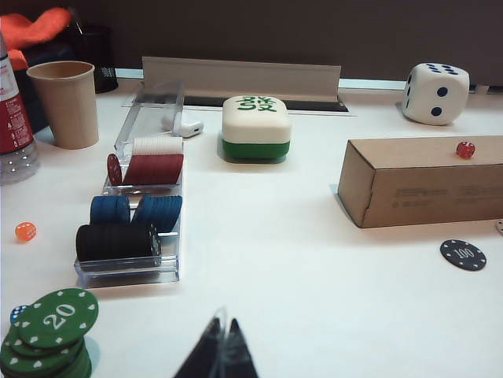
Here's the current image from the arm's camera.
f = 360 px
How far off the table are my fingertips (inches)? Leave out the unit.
5.4
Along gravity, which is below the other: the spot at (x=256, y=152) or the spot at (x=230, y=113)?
spot at (x=256, y=152)
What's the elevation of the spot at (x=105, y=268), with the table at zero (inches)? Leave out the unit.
0.7
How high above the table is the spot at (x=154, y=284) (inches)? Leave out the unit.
0.0
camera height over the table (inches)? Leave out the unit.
8.7
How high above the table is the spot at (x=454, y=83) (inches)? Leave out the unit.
2.7
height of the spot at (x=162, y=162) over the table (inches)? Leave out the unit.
1.4
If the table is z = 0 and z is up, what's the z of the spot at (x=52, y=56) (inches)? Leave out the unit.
3.5
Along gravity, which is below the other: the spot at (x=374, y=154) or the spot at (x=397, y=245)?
spot at (x=397, y=245)
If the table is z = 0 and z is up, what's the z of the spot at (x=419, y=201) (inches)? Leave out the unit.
1.1
